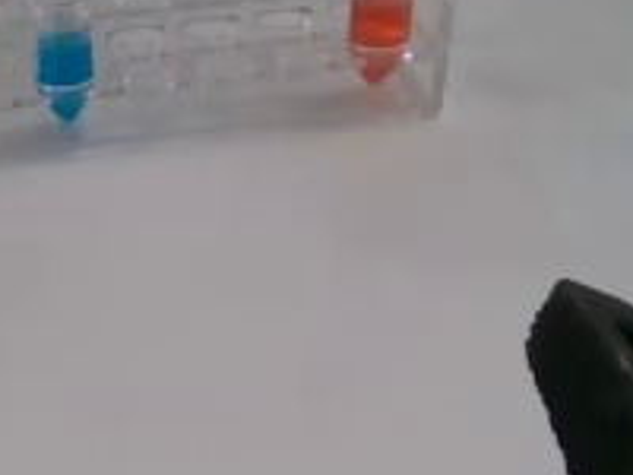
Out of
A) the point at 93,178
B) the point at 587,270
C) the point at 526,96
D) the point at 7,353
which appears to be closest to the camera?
the point at 7,353

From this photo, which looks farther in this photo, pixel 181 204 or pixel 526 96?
pixel 526 96

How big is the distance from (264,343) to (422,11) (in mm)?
192

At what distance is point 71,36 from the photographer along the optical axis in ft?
1.497

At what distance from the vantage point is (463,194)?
0.459 metres

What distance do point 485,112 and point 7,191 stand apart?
0.734 ft

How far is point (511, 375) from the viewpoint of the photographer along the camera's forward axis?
0.369 meters

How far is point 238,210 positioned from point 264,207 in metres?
0.011

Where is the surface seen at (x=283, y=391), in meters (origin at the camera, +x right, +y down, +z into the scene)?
(-0.012, 0.052, 0.356)

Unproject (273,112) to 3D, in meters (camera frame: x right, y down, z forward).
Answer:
(-0.022, -0.060, 0.512)

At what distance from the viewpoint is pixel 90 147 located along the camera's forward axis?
19.05 inches

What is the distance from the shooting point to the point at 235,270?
409 mm

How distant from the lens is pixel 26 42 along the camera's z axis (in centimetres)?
47.1

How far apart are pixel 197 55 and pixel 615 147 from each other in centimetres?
18.4

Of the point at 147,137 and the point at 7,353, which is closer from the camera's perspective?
the point at 7,353

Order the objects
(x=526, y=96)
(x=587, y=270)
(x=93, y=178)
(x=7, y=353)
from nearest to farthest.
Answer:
(x=7, y=353)
(x=587, y=270)
(x=93, y=178)
(x=526, y=96)

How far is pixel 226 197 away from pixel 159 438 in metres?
0.145

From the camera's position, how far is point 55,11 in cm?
44.8

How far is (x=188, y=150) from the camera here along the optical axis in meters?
0.483

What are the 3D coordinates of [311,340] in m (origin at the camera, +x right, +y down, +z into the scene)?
(-0.003, 0.037, 0.379)

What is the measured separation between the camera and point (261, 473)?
326mm

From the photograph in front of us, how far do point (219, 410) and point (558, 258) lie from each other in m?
0.151

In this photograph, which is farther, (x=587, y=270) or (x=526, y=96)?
(x=526, y=96)
